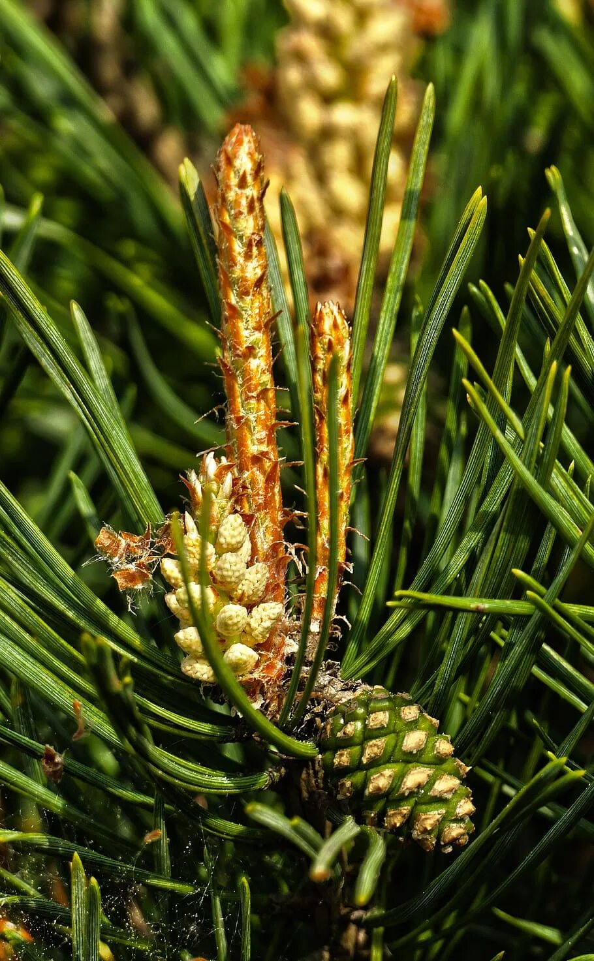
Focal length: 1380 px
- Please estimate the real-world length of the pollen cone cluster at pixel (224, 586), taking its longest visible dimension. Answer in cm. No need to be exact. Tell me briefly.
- Estimated 4 cm.
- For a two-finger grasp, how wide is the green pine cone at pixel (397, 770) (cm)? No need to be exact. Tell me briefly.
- I'd put it at 2 cm.
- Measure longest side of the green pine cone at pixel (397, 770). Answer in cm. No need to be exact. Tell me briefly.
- close to 3 cm
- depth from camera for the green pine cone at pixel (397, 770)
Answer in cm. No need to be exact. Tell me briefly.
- It's roughly 21 cm from the lens.
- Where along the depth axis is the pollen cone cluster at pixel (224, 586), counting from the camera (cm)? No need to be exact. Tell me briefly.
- 21 cm.
